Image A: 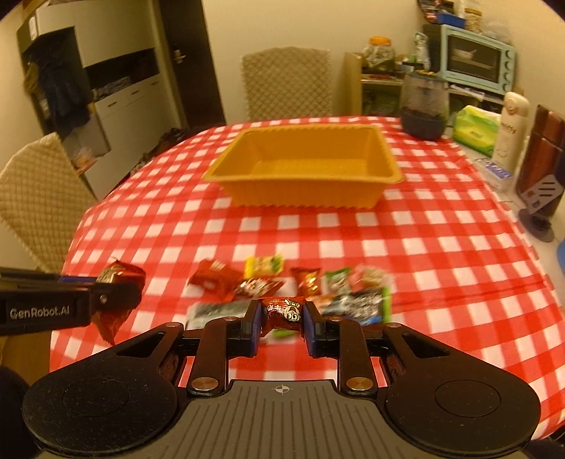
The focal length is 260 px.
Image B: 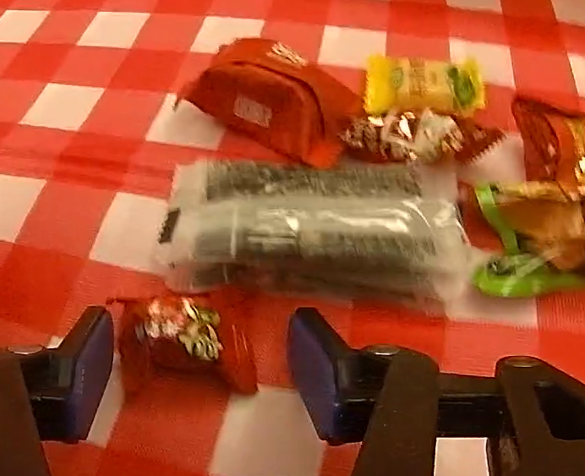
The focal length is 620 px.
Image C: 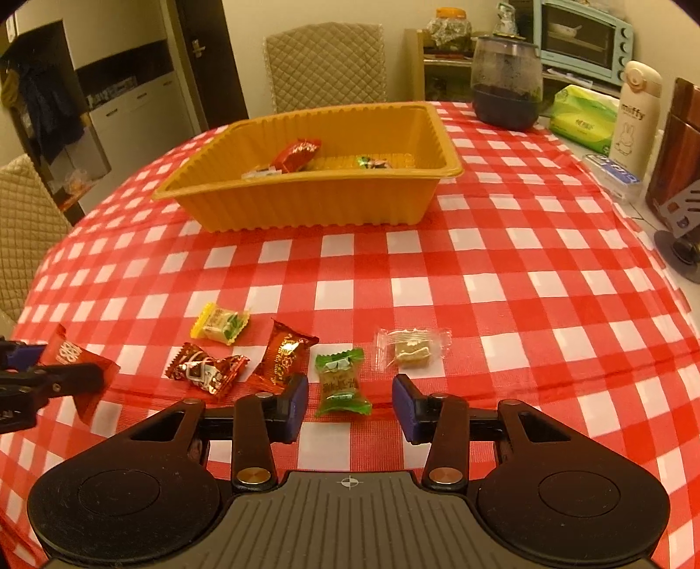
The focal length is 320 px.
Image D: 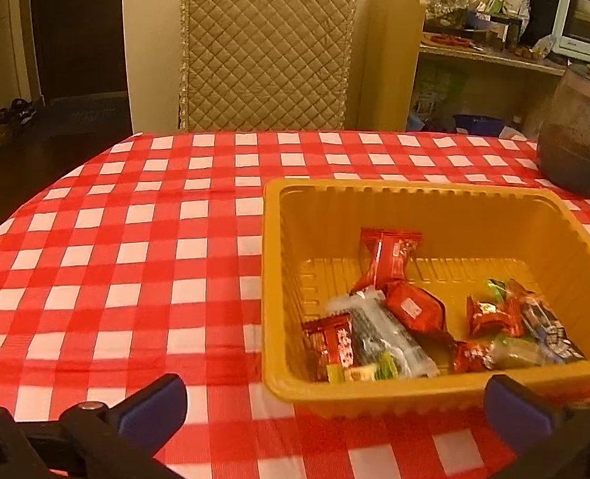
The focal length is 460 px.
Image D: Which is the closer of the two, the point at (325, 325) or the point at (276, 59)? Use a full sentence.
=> The point at (325, 325) and the point at (276, 59) differ in depth, and the closer of them is the point at (325, 325).
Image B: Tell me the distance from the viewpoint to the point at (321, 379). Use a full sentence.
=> The camera's distance to the point at (321, 379) comes out to 10.5 centimeters.
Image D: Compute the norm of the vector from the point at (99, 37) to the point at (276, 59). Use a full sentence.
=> Between the point at (99, 37) and the point at (276, 59), the distance is 211.5 centimeters.
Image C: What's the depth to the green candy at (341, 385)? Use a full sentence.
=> Along the camera's viewing axis, the green candy at (341, 385) is 16.6 centimeters out.
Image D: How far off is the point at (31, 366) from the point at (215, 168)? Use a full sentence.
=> Between the point at (215, 168) and the point at (31, 366), the distance is 30.5 centimeters.
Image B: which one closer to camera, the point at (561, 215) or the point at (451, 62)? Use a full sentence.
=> When the point at (561, 215) and the point at (451, 62) are compared by distance to the camera, the closer is the point at (561, 215).
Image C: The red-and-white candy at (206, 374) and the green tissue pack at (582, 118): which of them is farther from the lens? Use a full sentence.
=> Looking at the red-and-white candy at (206, 374) and the green tissue pack at (582, 118), the one further back is the green tissue pack.
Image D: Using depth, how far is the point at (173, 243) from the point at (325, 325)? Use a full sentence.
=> The real-world distance between the point at (173, 243) and the point at (325, 325) is approximately 17.2 centimeters.
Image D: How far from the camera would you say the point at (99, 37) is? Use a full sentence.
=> The image puts the point at (99, 37) at a depth of 256.3 centimeters.
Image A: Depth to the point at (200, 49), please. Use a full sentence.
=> Measured from the camera, the point at (200, 49) is 234.3 centimeters away.
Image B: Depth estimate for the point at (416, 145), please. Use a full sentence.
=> The distance between the lens and the point at (416, 145) is 19.7 centimeters.
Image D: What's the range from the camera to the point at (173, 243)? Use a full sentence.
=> The distance from the camera to the point at (173, 243) is 40.5 centimeters.
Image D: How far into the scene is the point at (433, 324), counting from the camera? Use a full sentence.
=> The camera sees the point at (433, 324) at a depth of 29.1 centimeters.
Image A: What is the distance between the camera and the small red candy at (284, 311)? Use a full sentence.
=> In camera coordinates, the small red candy at (284, 311) has a depth of 12.4 centimeters.
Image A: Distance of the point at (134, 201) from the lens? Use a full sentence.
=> The image puts the point at (134, 201) at a depth of 46.5 centimeters.
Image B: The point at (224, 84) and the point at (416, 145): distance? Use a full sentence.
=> Measured point to point, the point at (224, 84) and the point at (416, 145) are 6.8 centimeters apart.
